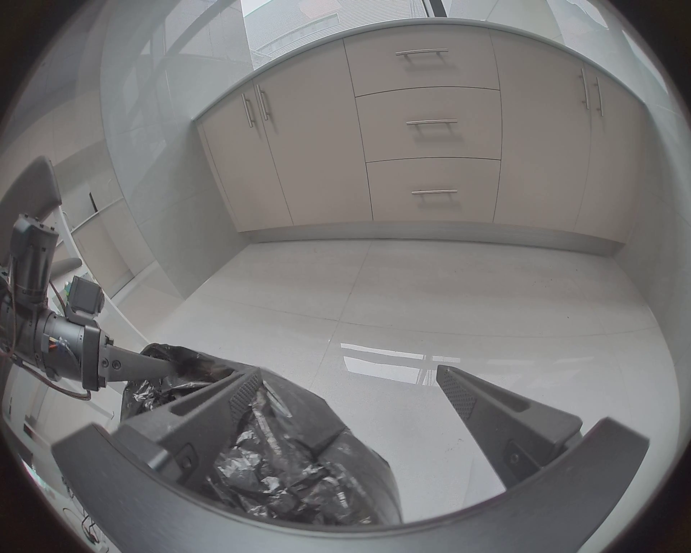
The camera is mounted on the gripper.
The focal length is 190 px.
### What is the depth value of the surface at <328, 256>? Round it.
78 cm

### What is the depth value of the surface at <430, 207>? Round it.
60 cm

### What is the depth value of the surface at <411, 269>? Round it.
61 cm

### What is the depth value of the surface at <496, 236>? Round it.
61 cm

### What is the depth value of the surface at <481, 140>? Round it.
40 cm

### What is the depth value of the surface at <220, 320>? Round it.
57 cm

